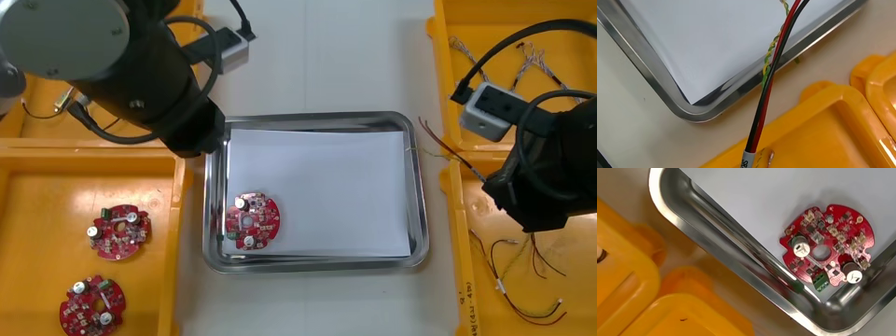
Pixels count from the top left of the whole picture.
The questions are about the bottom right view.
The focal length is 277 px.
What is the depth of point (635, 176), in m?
0.25
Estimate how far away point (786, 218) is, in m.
0.27
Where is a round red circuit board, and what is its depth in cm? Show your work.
Location: (828, 244)
Opposite edges: (782, 256), (873, 236)
Span in pixels = √((873 − 782)² + (256 − 236)²) = 93 px
Real span ≈ 9.2 cm
Distance = focal length × real span ÷ span in pixels = 277 × 9.2 ÷ 93 = 27.4 cm
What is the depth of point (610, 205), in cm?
25.1
